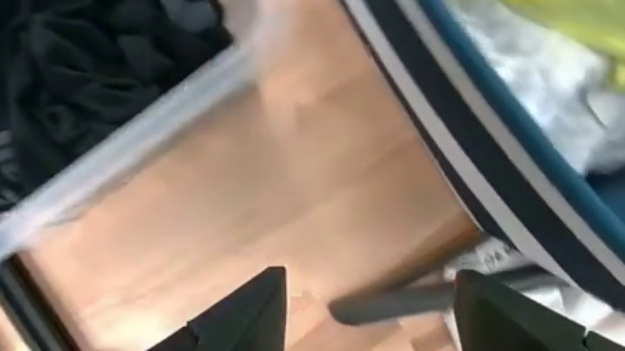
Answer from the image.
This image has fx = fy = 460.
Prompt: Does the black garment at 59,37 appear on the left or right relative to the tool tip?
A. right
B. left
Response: B

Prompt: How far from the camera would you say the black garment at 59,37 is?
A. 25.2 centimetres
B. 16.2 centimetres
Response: A

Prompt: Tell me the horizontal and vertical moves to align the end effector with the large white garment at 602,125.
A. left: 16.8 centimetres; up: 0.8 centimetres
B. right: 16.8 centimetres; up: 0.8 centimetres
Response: B

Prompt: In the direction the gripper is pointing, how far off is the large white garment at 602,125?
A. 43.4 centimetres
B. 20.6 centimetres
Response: B

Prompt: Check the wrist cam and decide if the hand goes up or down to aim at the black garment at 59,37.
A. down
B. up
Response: B

